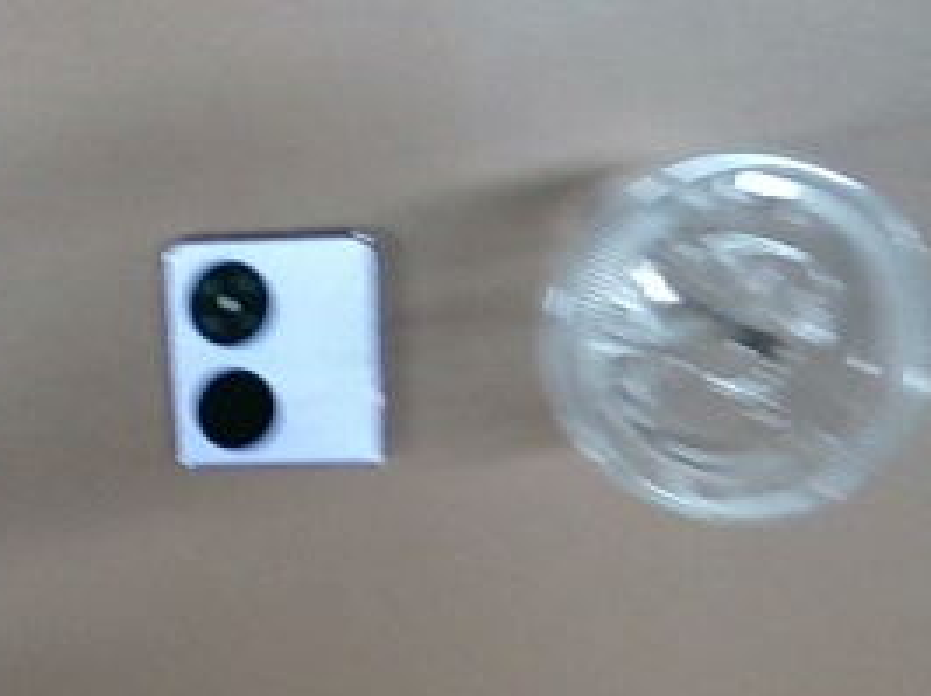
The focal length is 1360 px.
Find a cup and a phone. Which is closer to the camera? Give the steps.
Cup: at (743, 341), depth ≈ 34.8 cm
Phone: at (278, 354), depth ≈ 49.4 cm
Comparison: 34.8 < 49.4
Closer: cup
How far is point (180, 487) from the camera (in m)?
0.519
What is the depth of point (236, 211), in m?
0.493
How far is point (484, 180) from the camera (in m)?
0.482
